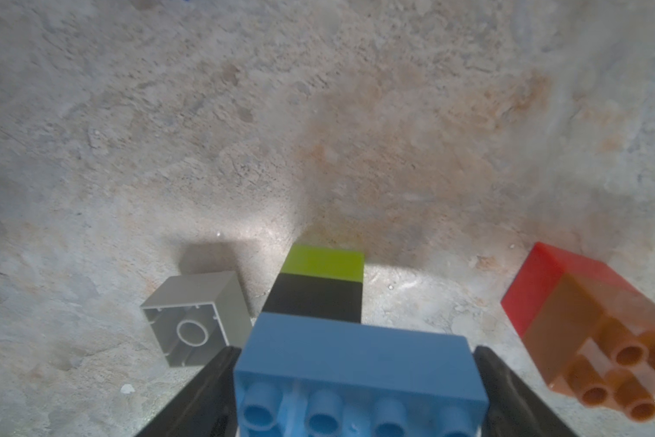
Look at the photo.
Input: Figure out the distance from the fingertips to the long light-blue plastic brick at (355, 349).
Output: 1.0 in
